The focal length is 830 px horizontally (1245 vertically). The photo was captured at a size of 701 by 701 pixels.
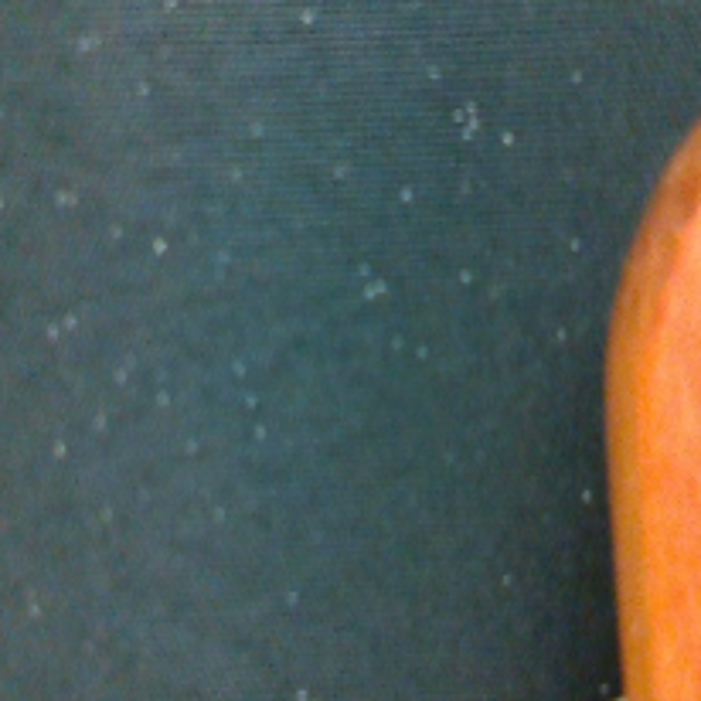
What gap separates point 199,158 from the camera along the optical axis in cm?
7.5

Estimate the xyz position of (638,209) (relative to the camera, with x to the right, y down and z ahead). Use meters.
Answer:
(0.025, -0.008, 0.074)

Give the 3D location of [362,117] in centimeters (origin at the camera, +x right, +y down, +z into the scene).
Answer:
(0.1, -1.4, 7.4)

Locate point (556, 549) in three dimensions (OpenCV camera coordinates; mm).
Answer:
(19, 12, 75)

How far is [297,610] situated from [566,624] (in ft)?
0.080

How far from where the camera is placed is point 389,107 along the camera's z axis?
0.243 feet

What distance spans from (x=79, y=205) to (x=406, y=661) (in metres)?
0.040

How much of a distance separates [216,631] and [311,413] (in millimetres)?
16

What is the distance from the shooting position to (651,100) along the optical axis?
0.073 m

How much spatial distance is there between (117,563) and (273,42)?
34mm

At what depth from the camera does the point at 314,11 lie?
2.90 inches

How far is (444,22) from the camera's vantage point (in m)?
0.074

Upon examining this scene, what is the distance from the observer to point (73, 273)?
7.5 centimetres

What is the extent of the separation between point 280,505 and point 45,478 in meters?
0.021

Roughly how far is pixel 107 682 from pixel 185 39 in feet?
0.128

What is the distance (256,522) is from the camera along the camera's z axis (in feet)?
0.249

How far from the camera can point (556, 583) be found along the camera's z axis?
0.076 meters

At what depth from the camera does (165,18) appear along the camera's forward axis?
0.074 meters
